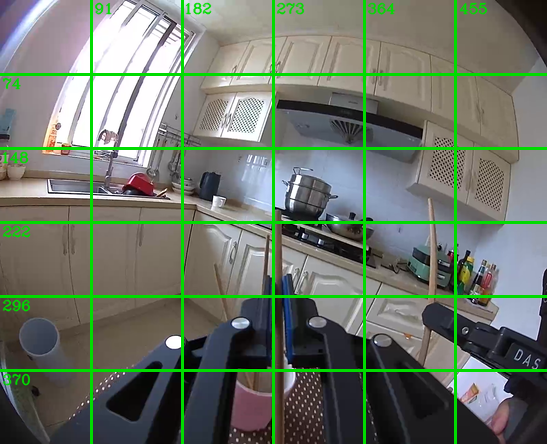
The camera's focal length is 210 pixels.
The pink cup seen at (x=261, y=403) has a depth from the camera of 17.7 centimeters.
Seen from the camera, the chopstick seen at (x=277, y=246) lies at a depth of 14.2 centimeters.
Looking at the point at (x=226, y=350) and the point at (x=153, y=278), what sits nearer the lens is the point at (x=226, y=350).
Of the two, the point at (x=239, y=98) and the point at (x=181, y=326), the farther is the point at (x=239, y=98).
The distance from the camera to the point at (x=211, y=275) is 132.4 centimeters.
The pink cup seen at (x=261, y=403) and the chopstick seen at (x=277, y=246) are 18.9 centimeters apart.
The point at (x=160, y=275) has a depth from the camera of 121.5 centimeters.
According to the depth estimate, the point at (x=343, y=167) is 150.1 centimeters from the camera.
